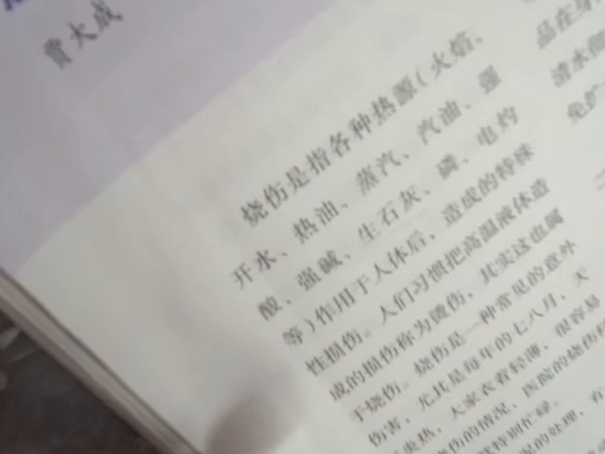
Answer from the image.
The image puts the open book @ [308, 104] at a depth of 96mm.
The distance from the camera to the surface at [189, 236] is 100mm.
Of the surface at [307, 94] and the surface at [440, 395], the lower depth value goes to the surface at [307, 94].
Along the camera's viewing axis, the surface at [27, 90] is 88mm out.
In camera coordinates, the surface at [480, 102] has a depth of 103mm.
